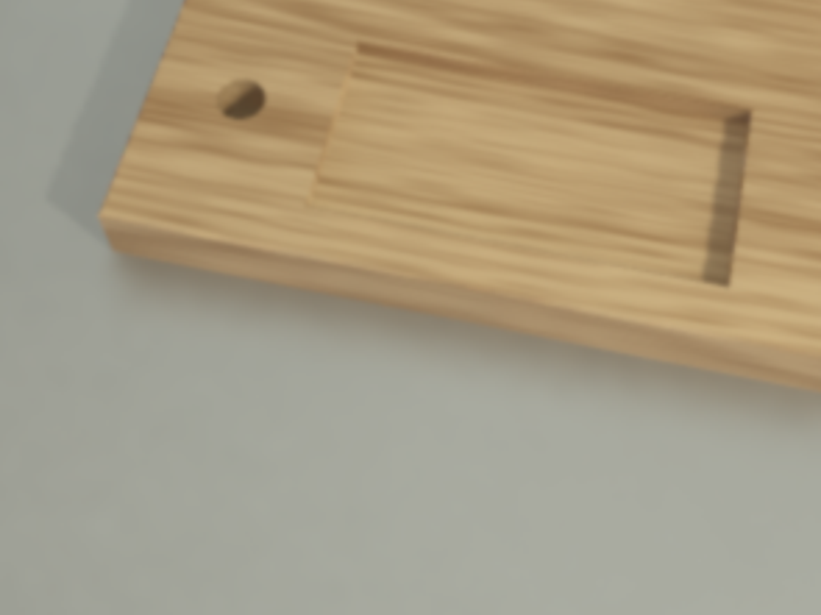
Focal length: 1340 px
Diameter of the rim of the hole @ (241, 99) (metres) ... 0.009
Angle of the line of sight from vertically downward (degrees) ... 27
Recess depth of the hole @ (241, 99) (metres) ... 0.009
